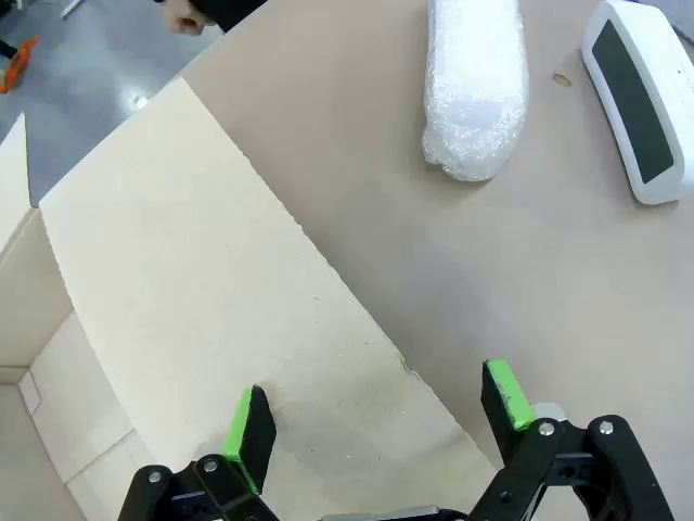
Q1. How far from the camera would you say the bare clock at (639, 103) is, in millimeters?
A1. The distance between the lens and the bare clock at (639, 103) is 184 millimeters.

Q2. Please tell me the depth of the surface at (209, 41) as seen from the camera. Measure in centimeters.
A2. Measured from the camera, the surface at (209, 41) is 145 centimeters away.

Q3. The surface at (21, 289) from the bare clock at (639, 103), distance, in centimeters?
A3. The vector from the surface at (21, 289) to the bare clock at (639, 103) has a length of 47 centimeters.

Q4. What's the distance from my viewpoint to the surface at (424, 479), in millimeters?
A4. The surface at (424, 479) lies at roughly 125 millimeters from the camera.

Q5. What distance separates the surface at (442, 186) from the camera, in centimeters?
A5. The range from the camera to the surface at (442, 186) is 25 centimeters.

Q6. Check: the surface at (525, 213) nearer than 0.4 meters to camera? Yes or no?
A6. Yes.

